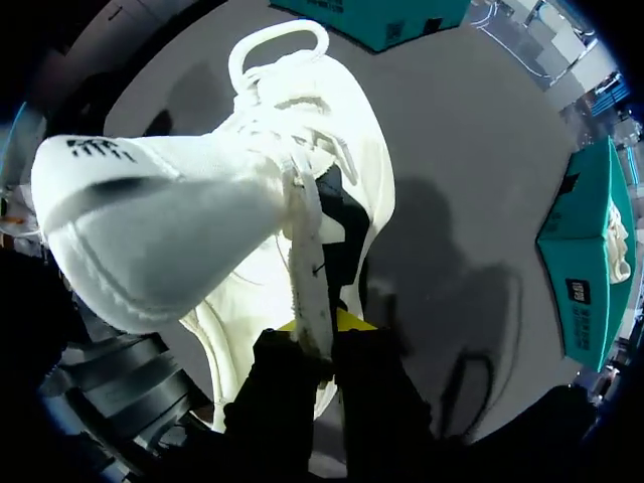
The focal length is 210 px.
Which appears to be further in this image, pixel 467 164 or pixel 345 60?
pixel 345 60

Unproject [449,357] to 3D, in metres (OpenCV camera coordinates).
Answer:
(0.170, 0.176, 0.222)

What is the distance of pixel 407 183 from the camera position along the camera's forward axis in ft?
0.794

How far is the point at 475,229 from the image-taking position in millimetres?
228

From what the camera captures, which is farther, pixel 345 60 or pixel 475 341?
pixel 345 60

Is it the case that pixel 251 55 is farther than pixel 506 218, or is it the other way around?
pixel 251 55

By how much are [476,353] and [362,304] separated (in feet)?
0.658

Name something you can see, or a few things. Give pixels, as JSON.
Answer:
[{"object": "teal box", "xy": [584, 253]}, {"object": "shoe", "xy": [200, 221]}]

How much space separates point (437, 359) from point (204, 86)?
0.599 m

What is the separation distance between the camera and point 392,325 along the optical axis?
0.774 ft

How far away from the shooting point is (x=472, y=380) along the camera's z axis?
21.2cm

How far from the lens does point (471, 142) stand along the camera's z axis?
0.232 metres

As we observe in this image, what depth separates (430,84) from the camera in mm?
242

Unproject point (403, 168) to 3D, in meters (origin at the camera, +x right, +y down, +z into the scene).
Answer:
(0.094, -0.077, 0.243)

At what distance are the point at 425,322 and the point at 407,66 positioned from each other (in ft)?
1.236

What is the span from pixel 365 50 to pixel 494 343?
1.666 ft

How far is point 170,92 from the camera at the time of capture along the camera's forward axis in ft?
0.993

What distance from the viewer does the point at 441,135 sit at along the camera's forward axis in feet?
0.782
